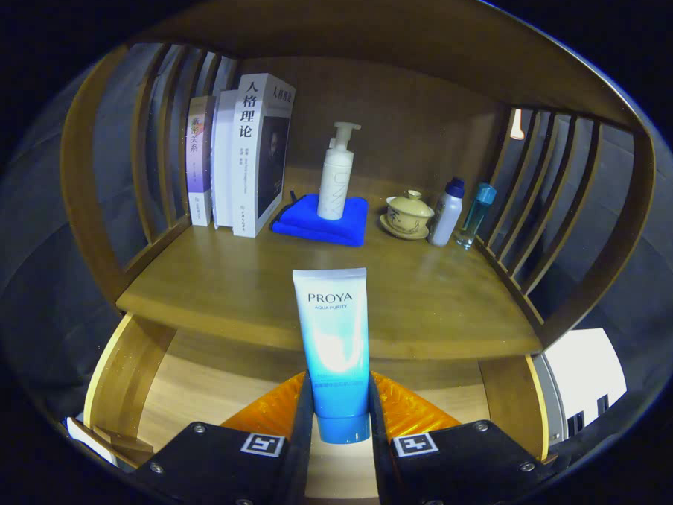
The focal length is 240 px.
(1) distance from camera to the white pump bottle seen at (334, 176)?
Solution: 33.7 centimeters
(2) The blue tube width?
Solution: 3.3 centimeters
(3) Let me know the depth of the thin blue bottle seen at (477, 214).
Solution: 37.8 centimeters
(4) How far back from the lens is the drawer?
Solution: 25.2 centimeters
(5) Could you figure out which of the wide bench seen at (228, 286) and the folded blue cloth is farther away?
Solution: The folded blue cloth
